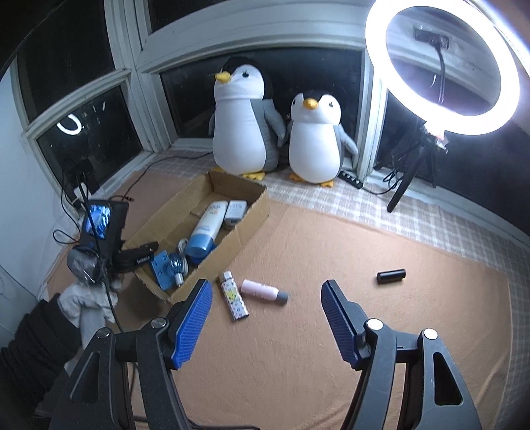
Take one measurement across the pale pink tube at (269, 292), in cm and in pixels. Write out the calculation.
True size ≈ 7.3 cm
Opposite edges: (240, 284), (287, 298)
Size in the image = √((287 - 240)² + (298 - 284)²) = 49 px
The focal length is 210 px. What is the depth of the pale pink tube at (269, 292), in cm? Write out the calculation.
Distance = focal length × true size / size in the image = 210 × 7.3 / 49 = 31.3 cm
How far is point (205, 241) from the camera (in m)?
0.321
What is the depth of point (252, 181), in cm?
38.2
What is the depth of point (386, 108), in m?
0.336
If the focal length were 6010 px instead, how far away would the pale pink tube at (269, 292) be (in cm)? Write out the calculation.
Distance = focal length × true size / size in the image = 6010 × 7.3 / 49 = 895.4 cm
